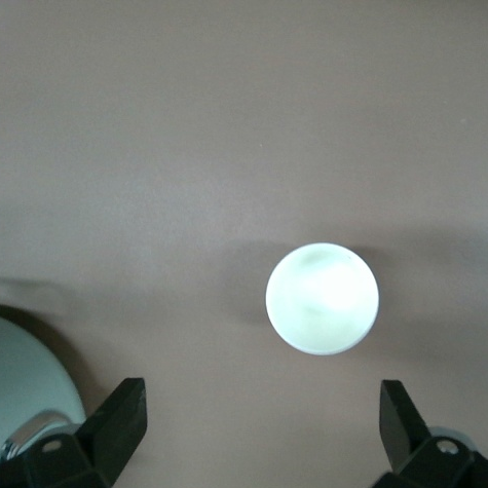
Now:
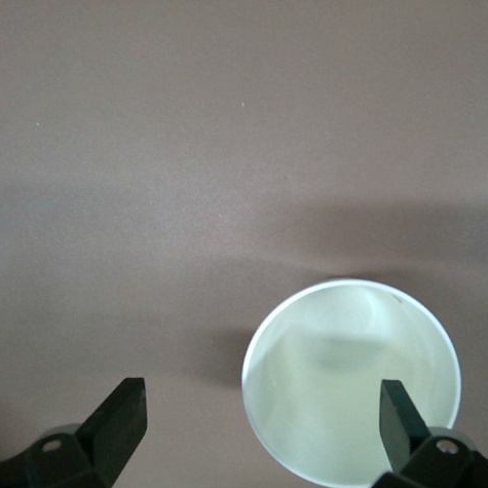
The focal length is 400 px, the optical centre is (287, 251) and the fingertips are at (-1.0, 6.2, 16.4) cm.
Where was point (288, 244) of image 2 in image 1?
[288, 231]
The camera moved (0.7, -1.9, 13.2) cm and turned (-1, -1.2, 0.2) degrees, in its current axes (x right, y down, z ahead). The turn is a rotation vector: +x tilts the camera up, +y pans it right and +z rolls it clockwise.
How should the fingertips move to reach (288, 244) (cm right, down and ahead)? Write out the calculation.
Match in image 1: (288, 231)
Lens distortion: small, but there's too little parallax to triangulate reliably
Depth ≈ 22.2 cm
Right of the camera = (x - centre x) · depth / focal length = (288 - 287) · 22.2 / 400 = 0.1 cm
Down from the camera = (y - centre y) · depth / focal length = (244 - 251) · 22.2 / 400 = -0.4 cm
Offset = (right, down, depth) - fingertips = (0.1, -0.4, 22.2) - (-1.0, 6.2, 16.4) = (1.1, -6.6, 5.8) cm
Between the fingers? no
